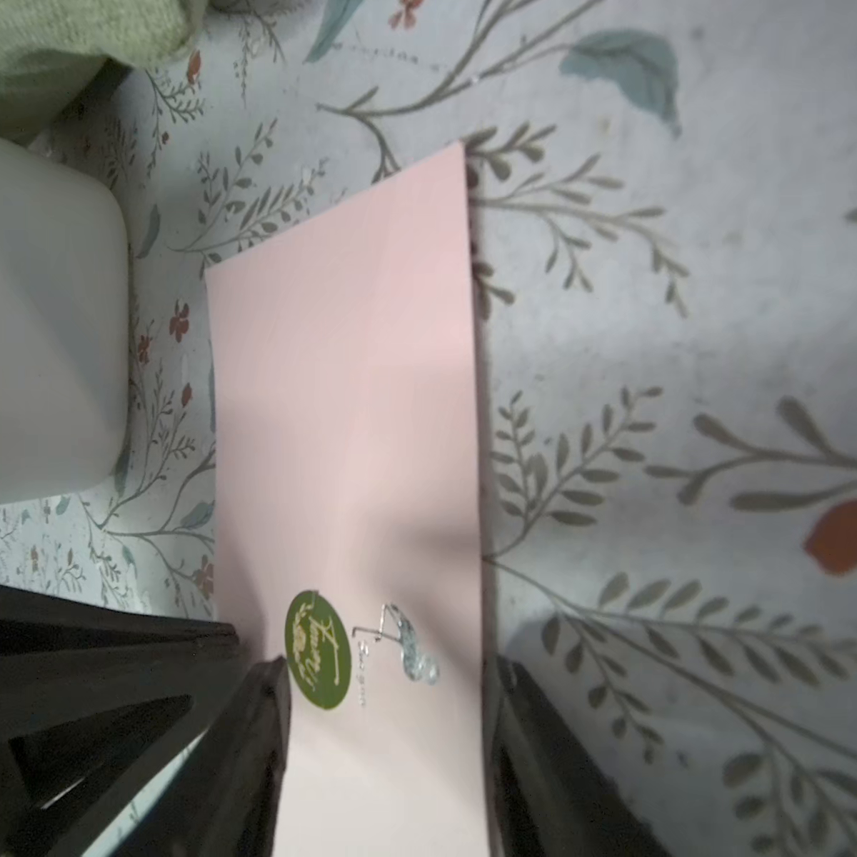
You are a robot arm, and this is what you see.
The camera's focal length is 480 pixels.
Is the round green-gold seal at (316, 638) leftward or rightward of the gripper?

Hmm, left.

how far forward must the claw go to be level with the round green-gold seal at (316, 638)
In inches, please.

I'd say 1.3 in.

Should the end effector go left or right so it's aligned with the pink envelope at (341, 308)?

The pink envelope at (341, 308)? left.

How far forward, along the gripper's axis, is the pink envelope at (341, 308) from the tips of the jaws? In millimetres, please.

67 mm ahead.

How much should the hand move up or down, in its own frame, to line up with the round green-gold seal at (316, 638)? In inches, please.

Move 1.0 in down.

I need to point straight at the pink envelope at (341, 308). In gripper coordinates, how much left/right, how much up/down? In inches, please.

Go 0.5 in left and 2.2 in up.

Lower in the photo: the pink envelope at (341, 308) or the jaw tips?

The jaw tips are lower in the photo.

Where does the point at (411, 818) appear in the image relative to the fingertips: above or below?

The point at (411, 818) appears below the fingertips in the image.

